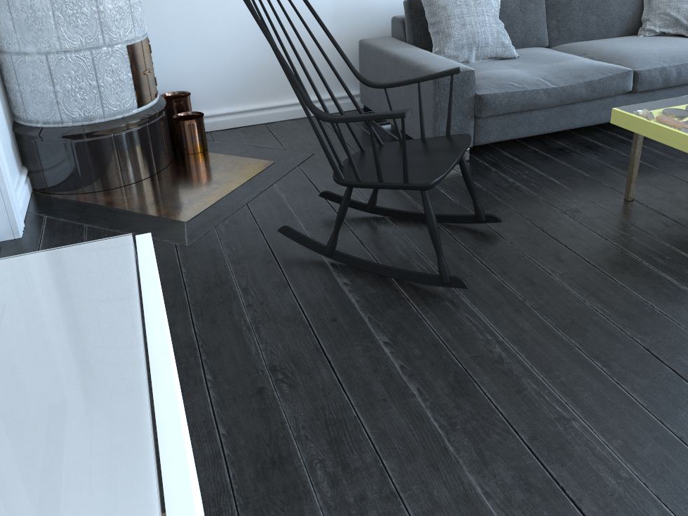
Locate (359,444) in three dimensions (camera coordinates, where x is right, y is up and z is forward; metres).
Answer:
(0.04, -0.45, 1.59)

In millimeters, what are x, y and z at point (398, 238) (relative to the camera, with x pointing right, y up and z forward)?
(217, 78, 2471)

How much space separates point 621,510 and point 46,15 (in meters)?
2.74

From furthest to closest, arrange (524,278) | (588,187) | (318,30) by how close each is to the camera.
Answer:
(318,30) > (588,187) > (524,278)

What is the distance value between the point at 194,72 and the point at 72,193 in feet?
3.48

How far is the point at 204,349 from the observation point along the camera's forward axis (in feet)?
6.34

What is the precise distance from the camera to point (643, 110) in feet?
32.7

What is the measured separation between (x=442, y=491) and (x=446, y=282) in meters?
0.78

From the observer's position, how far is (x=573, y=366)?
1.79 meters

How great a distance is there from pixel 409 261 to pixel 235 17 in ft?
6.70

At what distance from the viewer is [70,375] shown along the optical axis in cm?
924

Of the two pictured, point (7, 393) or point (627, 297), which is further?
point (7, 393)

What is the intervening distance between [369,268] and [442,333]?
16.7 inches

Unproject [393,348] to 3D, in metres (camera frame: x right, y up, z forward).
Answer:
(0.15, -0.27, 1.89)

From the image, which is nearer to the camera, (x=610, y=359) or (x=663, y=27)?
(x=610, y=359)

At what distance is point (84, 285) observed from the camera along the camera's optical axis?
9.62 m

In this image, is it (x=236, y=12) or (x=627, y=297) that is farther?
(x=236, y=12)

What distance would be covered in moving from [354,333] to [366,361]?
14 centimetres

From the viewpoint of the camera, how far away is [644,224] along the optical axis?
8.13 ft

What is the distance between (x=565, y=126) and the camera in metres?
3.24

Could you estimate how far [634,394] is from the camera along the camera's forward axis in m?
1.69

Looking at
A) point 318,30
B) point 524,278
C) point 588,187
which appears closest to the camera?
point 524,278

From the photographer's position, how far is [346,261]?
7.56ft
